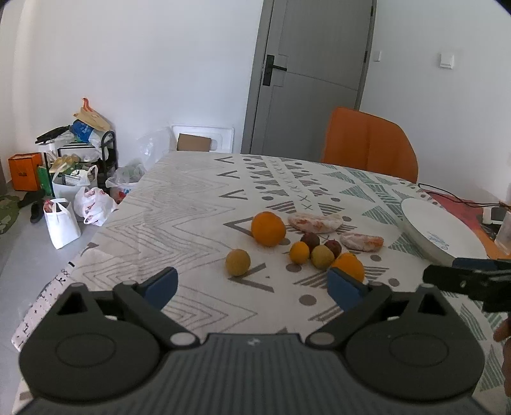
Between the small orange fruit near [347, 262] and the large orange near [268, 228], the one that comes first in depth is the small orange fruit.
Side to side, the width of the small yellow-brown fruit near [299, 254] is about 22 mm.
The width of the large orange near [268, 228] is 42 mm.
